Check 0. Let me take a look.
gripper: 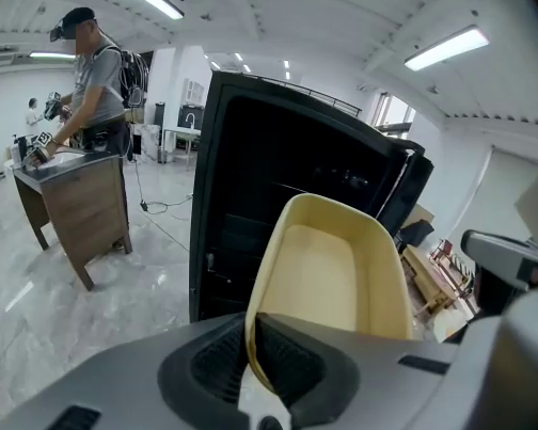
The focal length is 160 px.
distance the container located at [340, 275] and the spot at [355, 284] Around 2.1 cm.
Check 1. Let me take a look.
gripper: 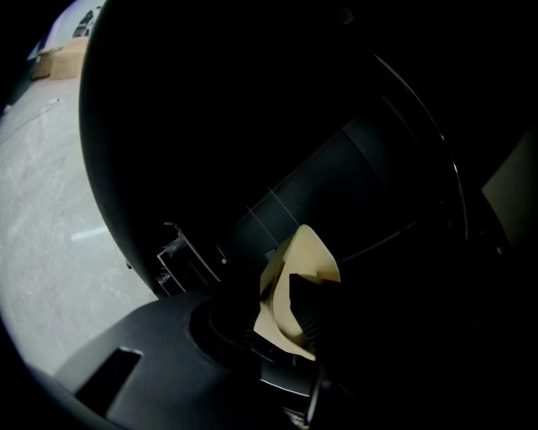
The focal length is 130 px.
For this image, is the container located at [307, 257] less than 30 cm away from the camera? Yes.
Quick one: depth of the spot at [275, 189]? Around 29.6 cm.
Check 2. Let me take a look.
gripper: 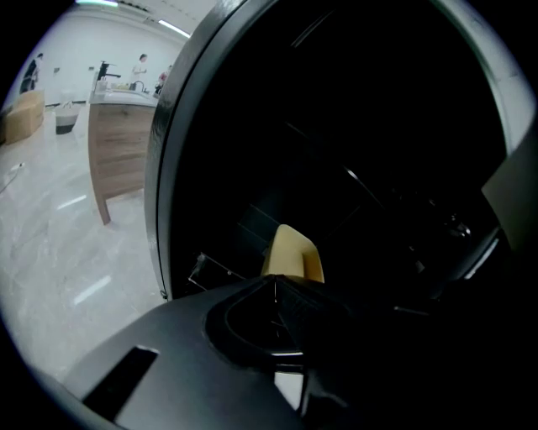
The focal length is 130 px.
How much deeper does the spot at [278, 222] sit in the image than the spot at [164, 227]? Around 31.5 cm.
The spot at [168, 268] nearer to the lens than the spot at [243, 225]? Yes.
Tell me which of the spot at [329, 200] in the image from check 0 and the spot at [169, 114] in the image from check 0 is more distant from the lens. The spot at [169, 114] in the image from check 0.
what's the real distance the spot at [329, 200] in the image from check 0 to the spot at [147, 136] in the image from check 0 Around 403.8 cm.
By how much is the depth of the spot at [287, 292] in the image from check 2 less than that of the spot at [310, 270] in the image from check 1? 10.4 cm.
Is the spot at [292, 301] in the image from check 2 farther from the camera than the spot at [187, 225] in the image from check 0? No.
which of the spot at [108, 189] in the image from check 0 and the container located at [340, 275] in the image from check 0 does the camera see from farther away The spot at [108, 189] in the image from check 0.
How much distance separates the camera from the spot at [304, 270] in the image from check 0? Around 15.3 cm.
